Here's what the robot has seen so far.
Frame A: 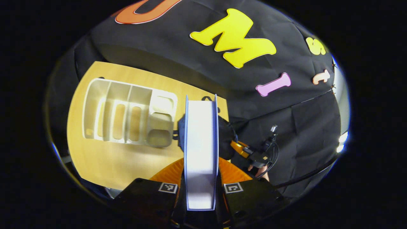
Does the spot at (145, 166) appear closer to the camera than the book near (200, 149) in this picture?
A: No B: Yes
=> A
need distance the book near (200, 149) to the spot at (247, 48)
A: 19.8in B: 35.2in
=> A
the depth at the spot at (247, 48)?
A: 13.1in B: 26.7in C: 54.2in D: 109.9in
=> A
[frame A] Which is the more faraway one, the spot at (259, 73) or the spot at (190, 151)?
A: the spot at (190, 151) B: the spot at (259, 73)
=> B
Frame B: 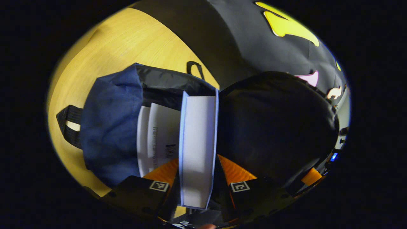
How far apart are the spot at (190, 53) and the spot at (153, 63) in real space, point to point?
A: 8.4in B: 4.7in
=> A
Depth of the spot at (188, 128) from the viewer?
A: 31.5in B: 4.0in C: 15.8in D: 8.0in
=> B
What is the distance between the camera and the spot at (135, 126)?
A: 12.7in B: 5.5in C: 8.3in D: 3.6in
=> B
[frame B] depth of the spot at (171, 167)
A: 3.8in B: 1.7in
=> A
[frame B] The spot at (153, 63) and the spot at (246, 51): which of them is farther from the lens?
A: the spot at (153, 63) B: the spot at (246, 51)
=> B
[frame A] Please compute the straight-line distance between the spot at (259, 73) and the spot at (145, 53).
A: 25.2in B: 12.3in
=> A
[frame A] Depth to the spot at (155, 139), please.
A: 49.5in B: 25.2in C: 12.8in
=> C
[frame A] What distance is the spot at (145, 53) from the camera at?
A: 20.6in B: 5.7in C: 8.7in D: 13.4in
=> D
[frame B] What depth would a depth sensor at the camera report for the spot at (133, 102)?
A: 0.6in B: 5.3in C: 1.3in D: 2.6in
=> B
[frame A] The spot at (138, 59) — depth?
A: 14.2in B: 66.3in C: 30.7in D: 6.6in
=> A
